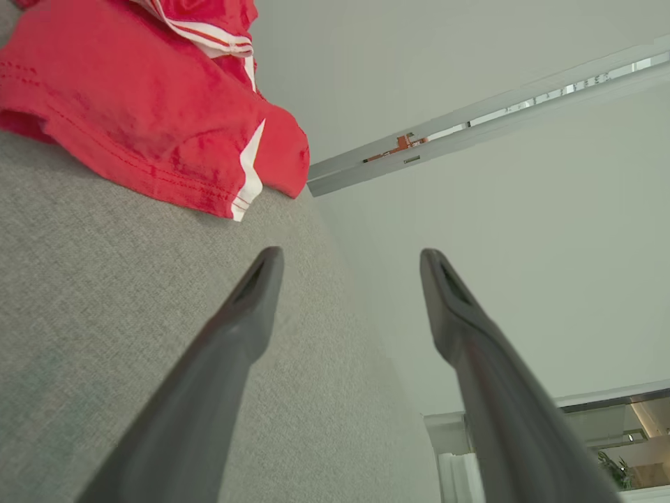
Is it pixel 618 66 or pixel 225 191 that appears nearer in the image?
pixel 225 191

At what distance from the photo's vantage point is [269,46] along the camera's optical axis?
0.63 m

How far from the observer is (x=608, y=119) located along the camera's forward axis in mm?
621

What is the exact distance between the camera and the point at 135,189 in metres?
0.18

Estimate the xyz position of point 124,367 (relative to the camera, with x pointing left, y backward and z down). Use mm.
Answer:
(97, -157, 53)

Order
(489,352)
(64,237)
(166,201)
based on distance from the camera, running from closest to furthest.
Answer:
1. (489,352)
2. (64,237)
3. (166,201)

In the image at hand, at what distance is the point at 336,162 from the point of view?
749 mm

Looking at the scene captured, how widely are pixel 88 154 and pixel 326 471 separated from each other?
0.923ft

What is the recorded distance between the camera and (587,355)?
997 millimetres

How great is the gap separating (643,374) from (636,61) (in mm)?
955

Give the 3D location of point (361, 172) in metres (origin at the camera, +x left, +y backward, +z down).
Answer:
(-0.062, -0.757, -0.179)

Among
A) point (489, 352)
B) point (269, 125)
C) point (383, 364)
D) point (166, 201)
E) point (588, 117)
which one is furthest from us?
point (588, 117)

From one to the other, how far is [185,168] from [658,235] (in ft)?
3.27

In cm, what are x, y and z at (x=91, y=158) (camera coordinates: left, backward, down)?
(11.1, -15.4, -4.3)

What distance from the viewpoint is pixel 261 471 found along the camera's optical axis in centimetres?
21.8

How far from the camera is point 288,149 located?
1.049 ft

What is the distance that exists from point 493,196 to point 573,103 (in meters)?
0.23

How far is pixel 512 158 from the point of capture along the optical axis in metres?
0.69

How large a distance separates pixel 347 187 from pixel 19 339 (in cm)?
70.2

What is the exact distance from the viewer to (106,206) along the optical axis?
0.17m

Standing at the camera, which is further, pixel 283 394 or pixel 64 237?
pixel 283 394

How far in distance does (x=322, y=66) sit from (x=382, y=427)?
617 millimetres

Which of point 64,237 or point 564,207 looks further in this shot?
point 564,207
